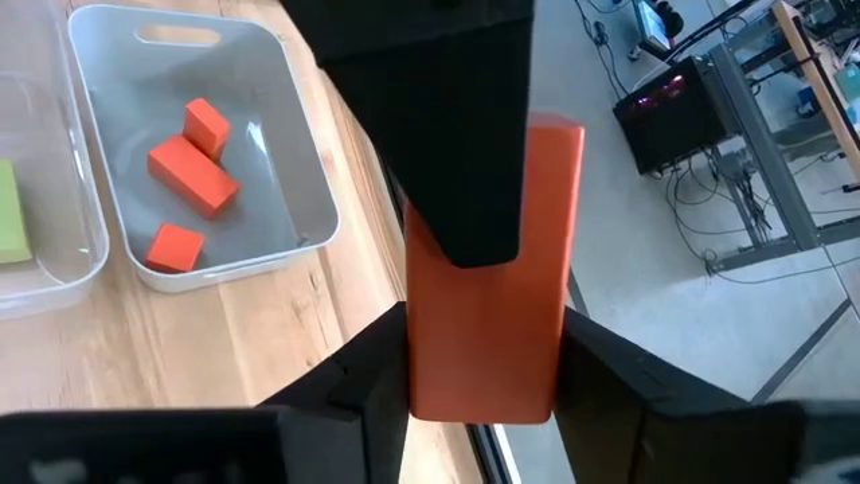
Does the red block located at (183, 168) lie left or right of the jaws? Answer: Should be left.
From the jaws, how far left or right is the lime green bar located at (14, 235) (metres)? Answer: About 0.279 metres to the left, I think.
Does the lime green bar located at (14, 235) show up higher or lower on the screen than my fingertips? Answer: In the picture, the lime green bar located at (14, 235) appears higher than the fingertips.
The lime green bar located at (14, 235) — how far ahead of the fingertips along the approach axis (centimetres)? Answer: 16.0 centimetres or so.
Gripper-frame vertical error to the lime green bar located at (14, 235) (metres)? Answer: The up/down move of the end effector in its own frame that lines it up with the lime green bar located at (14, 235) is 0.036 metres down.
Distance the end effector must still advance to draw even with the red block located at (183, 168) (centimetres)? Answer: The red block located at (183, 168) is 24.6 centimetres ahead.
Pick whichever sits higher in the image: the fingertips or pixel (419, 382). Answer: In the image, the fingertips appear higher than pixel (419, 382).
